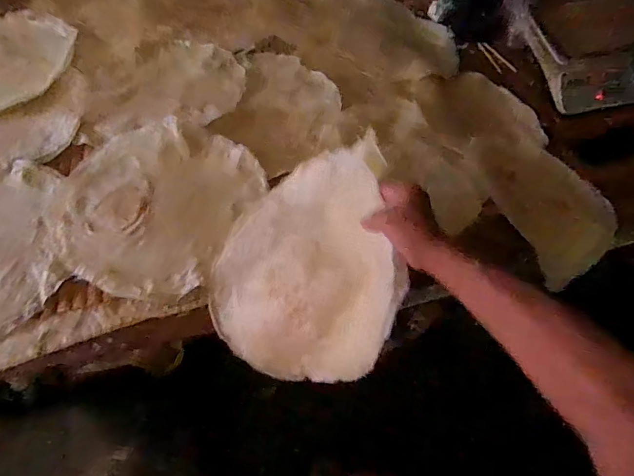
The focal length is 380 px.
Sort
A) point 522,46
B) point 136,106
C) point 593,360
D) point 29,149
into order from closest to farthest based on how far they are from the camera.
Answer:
1. point 593,360
2. point 29,149
3. point 136,106
4. point 522,46

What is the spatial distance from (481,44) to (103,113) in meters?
1.03

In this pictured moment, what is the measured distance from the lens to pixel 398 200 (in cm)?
40.8

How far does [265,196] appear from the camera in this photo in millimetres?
698

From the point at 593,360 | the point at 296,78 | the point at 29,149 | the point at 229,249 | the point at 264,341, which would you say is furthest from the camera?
the point at 296,78

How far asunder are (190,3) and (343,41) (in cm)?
43.6

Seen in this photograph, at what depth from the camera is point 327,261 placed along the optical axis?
533 mm

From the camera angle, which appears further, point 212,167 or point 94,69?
point 94,69

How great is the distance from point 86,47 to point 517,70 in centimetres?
114.2

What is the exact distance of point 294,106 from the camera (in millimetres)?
854

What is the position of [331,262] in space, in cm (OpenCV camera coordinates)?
(2.0, 3.4, 52.8)

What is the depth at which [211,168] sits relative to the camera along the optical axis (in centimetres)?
72.9

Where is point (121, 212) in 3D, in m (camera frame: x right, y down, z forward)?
(-0.337, -0.044, 0.654)

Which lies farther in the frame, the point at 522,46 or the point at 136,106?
the point at 522,46

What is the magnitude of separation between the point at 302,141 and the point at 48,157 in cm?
49.0

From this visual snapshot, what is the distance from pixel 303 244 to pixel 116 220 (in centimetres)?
32.9

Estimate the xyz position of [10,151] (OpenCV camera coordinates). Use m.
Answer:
(-0.582, -0.164, 0.720)

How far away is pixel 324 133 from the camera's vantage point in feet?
2.63

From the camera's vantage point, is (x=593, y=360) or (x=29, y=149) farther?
(x=29, y=149)

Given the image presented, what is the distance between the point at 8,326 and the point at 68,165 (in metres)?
0.32

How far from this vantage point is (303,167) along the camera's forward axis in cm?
67.0

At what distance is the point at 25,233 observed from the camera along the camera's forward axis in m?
0.63

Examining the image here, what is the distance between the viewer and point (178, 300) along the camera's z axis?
588mm
